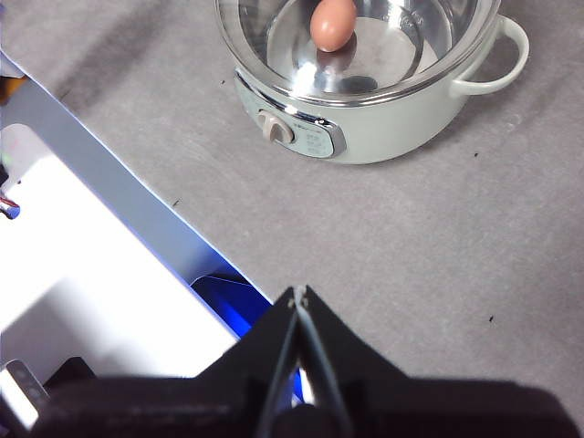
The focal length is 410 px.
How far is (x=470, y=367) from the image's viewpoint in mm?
380

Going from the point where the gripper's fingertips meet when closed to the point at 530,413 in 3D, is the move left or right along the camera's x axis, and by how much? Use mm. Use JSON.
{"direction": "right", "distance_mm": 30}

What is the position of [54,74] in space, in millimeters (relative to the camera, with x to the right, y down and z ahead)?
(-321, -188, 542)

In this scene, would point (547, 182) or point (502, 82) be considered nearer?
point (502, 82)

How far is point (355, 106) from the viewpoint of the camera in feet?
1.046

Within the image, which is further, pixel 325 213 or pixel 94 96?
pixel 94 96

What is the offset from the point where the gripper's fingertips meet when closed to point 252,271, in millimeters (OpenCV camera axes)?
(-50, 31, 300)

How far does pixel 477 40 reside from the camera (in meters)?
0.313

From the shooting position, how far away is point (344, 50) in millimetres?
447

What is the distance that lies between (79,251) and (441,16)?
0.452 m

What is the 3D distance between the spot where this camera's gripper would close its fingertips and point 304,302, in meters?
0.018

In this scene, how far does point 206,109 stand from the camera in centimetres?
49.4

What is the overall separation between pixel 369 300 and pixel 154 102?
0.348m

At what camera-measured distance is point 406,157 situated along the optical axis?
44.1cm

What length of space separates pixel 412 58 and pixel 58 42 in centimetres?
46.4

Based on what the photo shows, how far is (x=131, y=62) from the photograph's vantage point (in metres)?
0.528

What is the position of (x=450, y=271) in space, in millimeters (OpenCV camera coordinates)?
(148, 53, 404)

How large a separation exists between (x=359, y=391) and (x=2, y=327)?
1.704 ft

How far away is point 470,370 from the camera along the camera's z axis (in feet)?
1.243

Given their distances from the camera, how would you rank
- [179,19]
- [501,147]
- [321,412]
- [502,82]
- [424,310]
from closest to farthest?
[321,412]
[502,82]
[424,310]
[501,147]
[179,19]

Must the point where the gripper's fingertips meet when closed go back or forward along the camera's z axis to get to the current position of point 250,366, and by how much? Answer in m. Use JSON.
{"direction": "back", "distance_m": 0.051}

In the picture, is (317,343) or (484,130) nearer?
(317,343)

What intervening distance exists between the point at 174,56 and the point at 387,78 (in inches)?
10.66

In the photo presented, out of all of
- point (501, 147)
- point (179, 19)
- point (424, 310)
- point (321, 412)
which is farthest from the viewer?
point (179, 19)

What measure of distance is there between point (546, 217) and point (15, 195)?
58.6 centimetres

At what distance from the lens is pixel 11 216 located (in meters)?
0.484

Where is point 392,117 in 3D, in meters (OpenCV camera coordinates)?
(0.076, -0.082, 0.336)
